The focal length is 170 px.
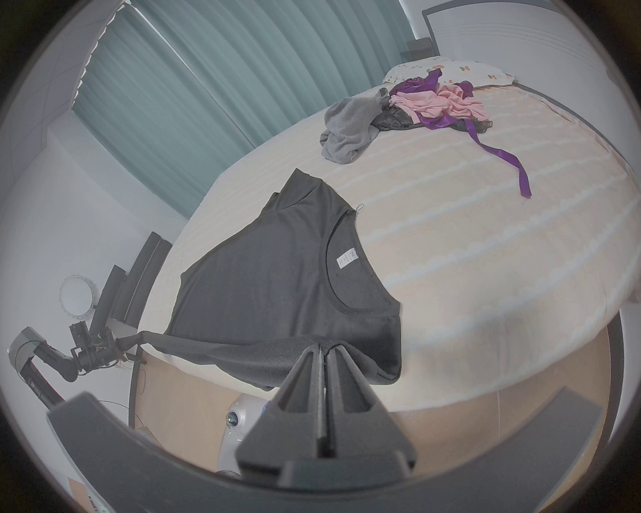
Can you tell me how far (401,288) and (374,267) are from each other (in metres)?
0.047

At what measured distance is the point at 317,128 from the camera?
72.5 centimetres

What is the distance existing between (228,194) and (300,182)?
61.6 centimetres

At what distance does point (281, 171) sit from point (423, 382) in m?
0.680

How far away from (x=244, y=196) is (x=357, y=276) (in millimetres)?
607

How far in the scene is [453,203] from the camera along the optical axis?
0.211 metres

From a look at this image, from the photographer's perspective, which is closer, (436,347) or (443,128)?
(436,347)

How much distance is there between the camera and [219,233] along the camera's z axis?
1.869 feet

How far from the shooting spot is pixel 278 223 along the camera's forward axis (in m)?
0.381

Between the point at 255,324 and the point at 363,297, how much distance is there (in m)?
0.181

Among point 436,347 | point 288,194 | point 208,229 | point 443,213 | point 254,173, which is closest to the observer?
point 436,347

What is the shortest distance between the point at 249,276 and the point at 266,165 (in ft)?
2.109

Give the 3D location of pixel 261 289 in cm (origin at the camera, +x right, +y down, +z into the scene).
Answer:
(-10.6, 5.9, 30.3)

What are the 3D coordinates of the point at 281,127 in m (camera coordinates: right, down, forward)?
(-0.357, -1.204, 1.363)

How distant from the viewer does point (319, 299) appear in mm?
238

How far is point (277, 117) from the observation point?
1.284 meters

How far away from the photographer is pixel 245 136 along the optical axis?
143.2 cm

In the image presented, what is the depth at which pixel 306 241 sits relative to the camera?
0.309 meters

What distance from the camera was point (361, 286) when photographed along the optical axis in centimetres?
21.9

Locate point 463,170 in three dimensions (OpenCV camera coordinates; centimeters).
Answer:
(24.9, -14.9, 22.8)

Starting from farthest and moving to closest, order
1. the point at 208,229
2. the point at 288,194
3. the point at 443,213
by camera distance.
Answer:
1. the point at 208,229
2. the point at 288,194
3. the point at 443,213

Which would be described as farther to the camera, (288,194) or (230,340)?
(288,194)

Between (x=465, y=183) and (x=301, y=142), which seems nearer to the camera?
(x=465, y=183)
